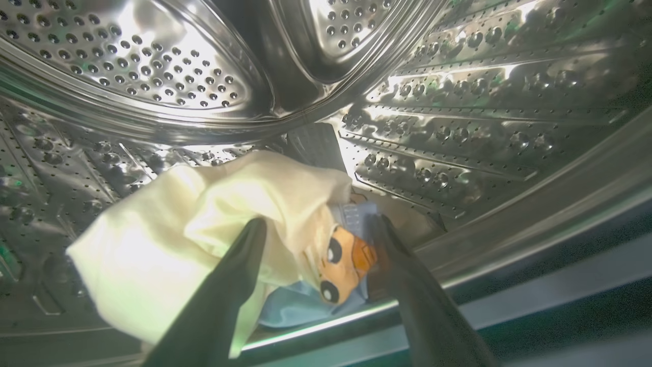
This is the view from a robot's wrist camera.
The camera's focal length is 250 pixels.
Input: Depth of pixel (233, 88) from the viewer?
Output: 31.6 centimeters
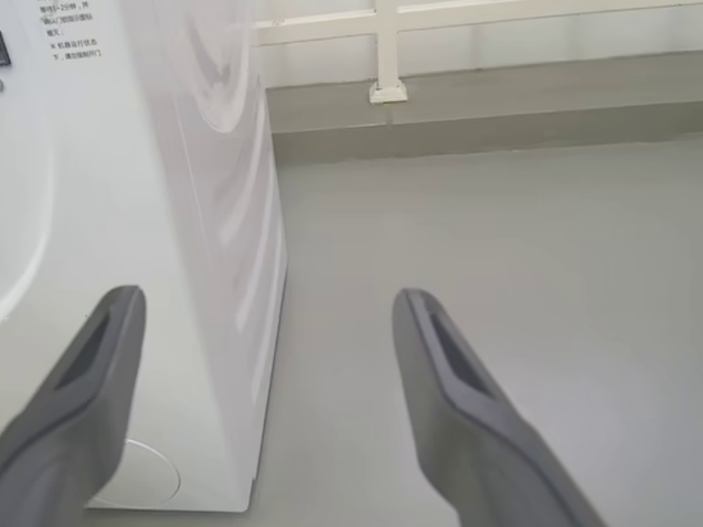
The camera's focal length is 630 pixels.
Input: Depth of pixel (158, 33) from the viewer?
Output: 39.0 centimeters
